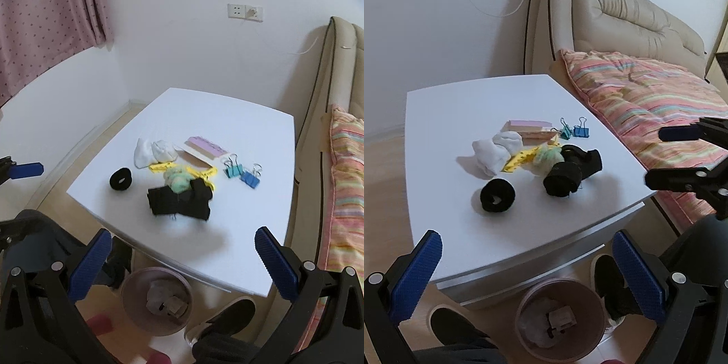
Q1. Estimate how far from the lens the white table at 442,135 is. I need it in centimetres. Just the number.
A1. 28.5

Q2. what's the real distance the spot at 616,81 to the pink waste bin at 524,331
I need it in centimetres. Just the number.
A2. 85.8

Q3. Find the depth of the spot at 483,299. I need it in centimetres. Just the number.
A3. 36.1

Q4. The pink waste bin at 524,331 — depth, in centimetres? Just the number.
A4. 49.2

